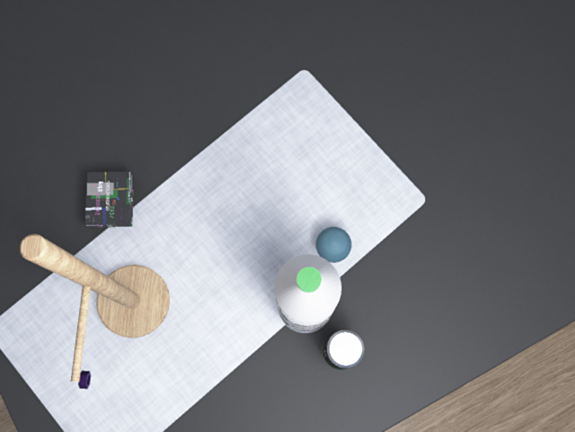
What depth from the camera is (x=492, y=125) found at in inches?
51.41

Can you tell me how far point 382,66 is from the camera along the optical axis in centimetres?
133.0

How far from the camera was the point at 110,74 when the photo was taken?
1.330 metres

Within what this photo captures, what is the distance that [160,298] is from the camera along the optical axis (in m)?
1.231

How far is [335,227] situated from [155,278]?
299mm

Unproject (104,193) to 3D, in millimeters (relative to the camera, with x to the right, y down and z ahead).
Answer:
(-297, -36, 1253)

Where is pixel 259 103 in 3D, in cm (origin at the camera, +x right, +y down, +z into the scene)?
(-4.8, -19.1, 131.7)

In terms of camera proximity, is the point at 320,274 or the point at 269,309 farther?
the point at 269,309

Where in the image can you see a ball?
(333,244)

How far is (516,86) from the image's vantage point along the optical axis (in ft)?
4.333

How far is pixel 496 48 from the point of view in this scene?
1336 millimetres

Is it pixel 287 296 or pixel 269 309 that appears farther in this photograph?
pixel 269 309

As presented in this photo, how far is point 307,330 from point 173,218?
0.961ft

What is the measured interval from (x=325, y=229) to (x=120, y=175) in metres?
0.345

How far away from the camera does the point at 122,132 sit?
1.307 metres

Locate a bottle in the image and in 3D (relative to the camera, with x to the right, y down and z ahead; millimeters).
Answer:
(306,292), at (24, 95, 949)

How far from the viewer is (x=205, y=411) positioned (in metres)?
1.208

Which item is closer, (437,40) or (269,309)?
(269,309)

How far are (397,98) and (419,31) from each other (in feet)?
0.430
